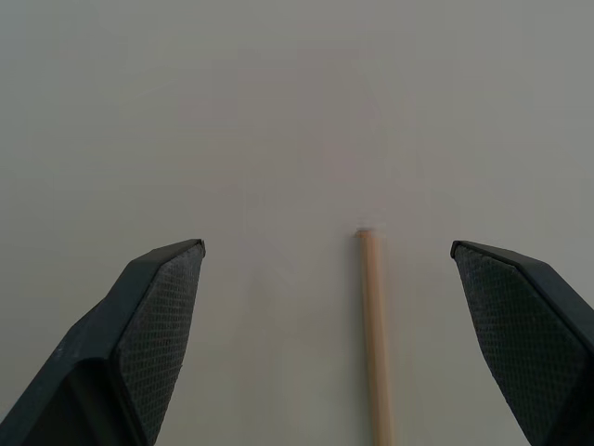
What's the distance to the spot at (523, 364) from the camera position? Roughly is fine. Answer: 7 cm.
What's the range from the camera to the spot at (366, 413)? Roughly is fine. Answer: 14 cm.
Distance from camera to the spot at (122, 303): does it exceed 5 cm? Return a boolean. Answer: True
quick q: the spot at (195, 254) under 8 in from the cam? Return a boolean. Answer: True
